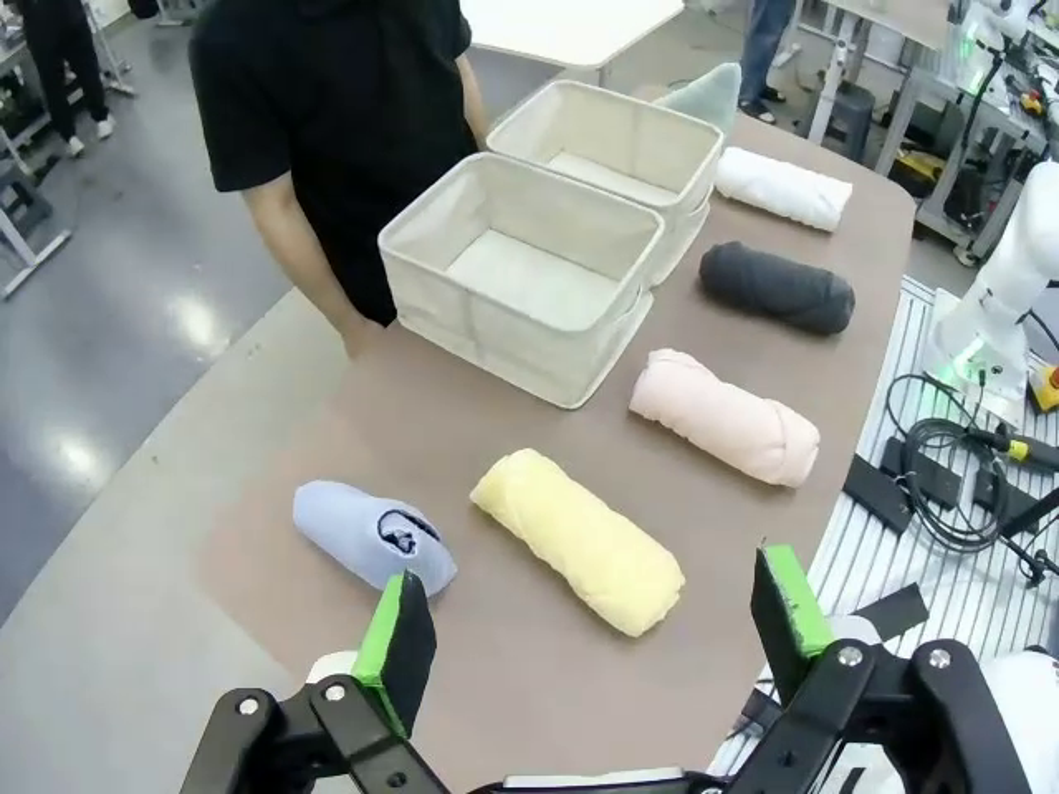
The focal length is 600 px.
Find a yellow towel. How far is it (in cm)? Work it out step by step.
Position in the image: (616, 566)
Edges: (494, 464), (666, 611)
Size in pixels = √((666 − 494)² + (611 − 464)²) = 226 px
Physical size ≈ 21.9 cm
Distance from the camera = focal length × physical size / size in pixels = 600 × 21.9 / 226 = 58.1 cm
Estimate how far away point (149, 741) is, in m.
1.20
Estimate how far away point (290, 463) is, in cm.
67.2
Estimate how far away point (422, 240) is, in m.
0.73
